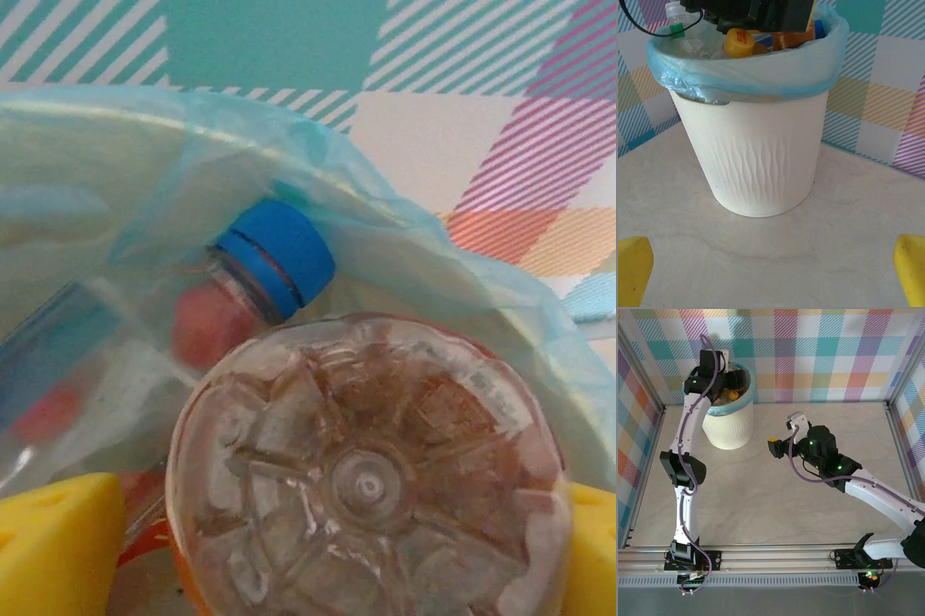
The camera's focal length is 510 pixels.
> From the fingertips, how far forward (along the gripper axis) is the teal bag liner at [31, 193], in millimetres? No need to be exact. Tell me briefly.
About 81 mm.
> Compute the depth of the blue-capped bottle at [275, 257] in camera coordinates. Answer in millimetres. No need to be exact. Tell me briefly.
The camera is 136 mm from the blue-capped bottle at [275, 257].
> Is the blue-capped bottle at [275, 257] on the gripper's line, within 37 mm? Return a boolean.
True
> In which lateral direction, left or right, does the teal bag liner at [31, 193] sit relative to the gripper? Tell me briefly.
That's left.
